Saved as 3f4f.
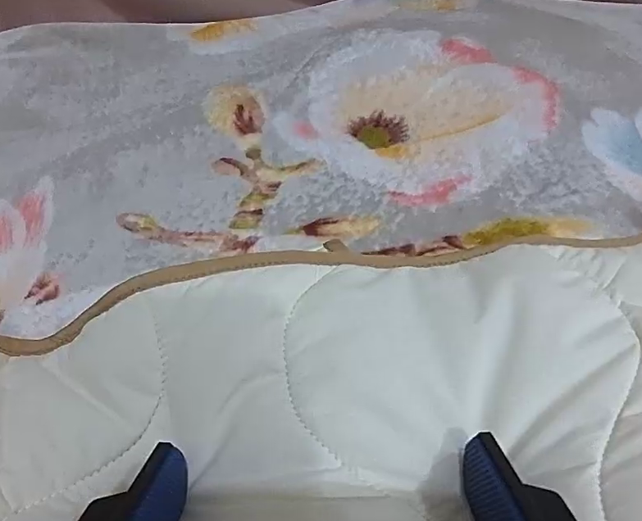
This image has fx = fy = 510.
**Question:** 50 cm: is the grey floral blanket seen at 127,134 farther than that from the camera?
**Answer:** No

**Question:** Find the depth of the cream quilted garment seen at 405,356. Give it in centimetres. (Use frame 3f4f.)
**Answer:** I'd estimate 13.1 cm.

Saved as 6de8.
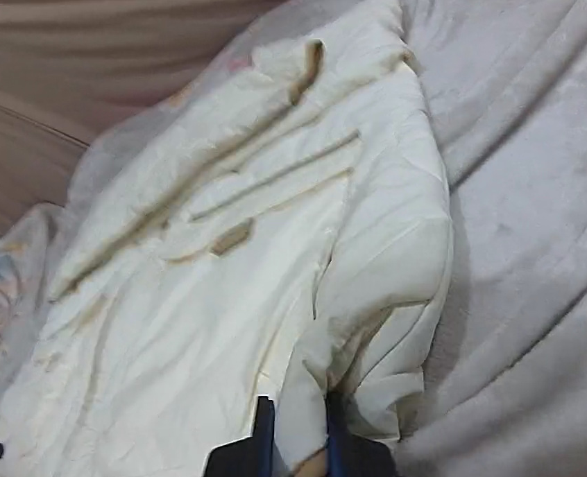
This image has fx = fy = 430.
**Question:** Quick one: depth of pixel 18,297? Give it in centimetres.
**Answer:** About 82.9 cm from the camera.

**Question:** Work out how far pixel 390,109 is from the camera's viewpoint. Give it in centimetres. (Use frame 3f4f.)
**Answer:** That's 30.6 cm.

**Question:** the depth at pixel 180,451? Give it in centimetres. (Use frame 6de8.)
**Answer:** Somewhere near 15.6 cm.

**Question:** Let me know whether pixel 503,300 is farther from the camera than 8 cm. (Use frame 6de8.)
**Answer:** Yes

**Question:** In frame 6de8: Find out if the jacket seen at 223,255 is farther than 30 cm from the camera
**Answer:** No

